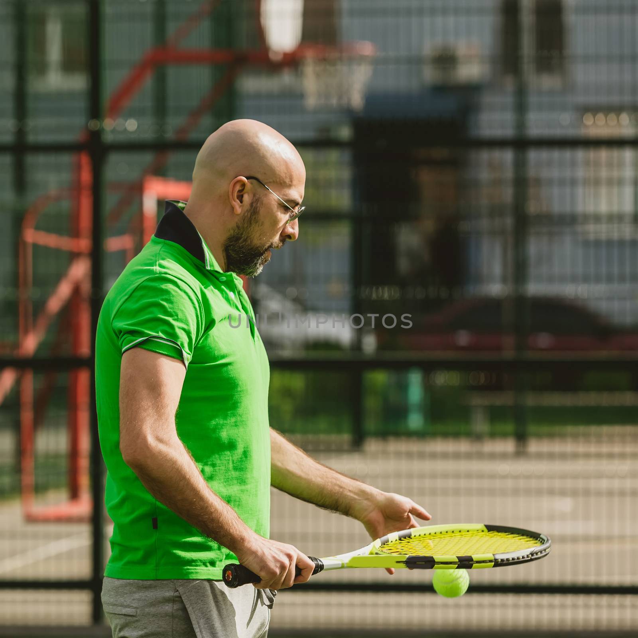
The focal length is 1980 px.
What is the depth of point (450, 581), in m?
6.129
